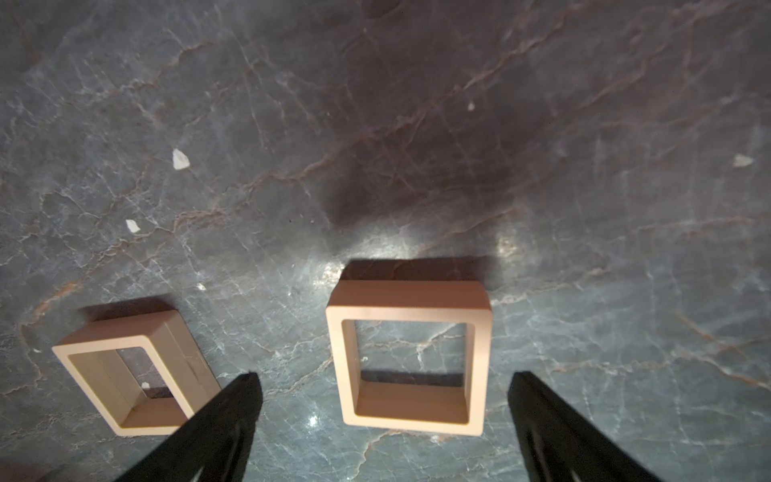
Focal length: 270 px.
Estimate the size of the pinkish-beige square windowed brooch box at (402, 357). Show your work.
Real size ≈ 6.9 cm
Edge pixels: (333, 357), (489, 358)
Apparent size = √((489 - 333)² + (358 - 357)²) = 156 px
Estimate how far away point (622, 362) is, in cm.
12.9
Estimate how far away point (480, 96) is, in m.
0.098
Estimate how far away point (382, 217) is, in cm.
11.9
